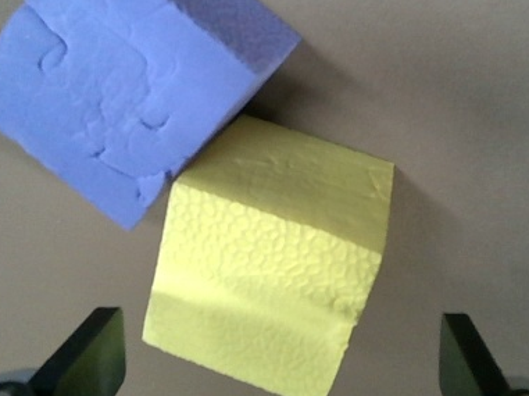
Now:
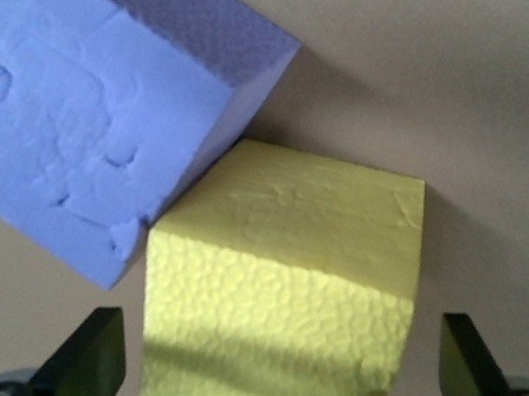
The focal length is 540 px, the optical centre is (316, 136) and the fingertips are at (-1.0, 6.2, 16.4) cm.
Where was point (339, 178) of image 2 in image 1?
[323, 155]
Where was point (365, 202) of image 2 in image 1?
[345, 176]
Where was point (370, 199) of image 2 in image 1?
[348, 174]
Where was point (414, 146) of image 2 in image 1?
[388, 134]
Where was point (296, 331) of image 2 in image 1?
[285, 273]
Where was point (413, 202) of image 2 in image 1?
[383, 179]
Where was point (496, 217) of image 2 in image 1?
[450, 199]
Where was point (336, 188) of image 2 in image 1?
[321, 162]
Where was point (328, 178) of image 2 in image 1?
[314, 154]
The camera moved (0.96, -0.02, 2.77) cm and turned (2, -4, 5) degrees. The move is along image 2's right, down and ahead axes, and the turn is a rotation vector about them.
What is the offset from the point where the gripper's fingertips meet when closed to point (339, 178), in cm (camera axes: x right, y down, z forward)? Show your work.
Match in image 1: (323, 155)
Lens distortion: small
Corrected for the turn = (323, 155) rotated by (-2, 4, -5) degrees = (363, 172)
Disparity in x = 363 - 339 = 24 px
Pixels from centre = 363 - 316 = 47 px
Depth = (focal length × move right - pixels from centre × move ahead) / disparity = (540 × 0.96 - 47 × 2.77) / 24 = (518.4 - 130.19) / 24 = 388.21 / 24 = 16.2 cm
Right of the camera = (x - centre x) × depth / focal length = (339 - 316) × 16.2 / 540 = 0.7 cm
Down from the camera = (y - centre y) × depth / focal length = (178 - 136) × 16.2 / 540 = 1.3 cm
Offset = (right, down, depth) - fingertips = (0.7, 1.3, 16.2) - (-1.0, 6.2, 16.4) = (1.7, -4.9, -0.2) cm
Between the fingers? no
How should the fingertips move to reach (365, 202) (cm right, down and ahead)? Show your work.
Match in image 1: (345, 176)
Lens distortion: small
Corrected for the turn = (345, 176) rotated by (-2, 4, -5) degrees = (387, 191)
Disparity in x = 387 - 365 = 22 px
Pixels from centre = 387 - 316 = 71 px
Depth = (focal length × move right - pixels from centre × move ahead) / disparity = (540 × 0.96 - 71 × 2.77) / 22 = (518.4 - 196.67) / 22 = 321.73 / 22 = 14.6 cm
Right of the camera = (x - centre x) × depth / focal length = (365 - 316) × 14.6 / 540 = 1.3 cm
Down from the camera = (y - centre y) × depth / focal length = (202 - 136) × 14.6 / 540 = 1.8 cm
Offset = (right, down, depth) - fingertips = (1.3, 1.8, 14.6) - (-1.0, 6.2, 16.4) = (2.3, -4.4, -1.8) cm
Between the fingers? no
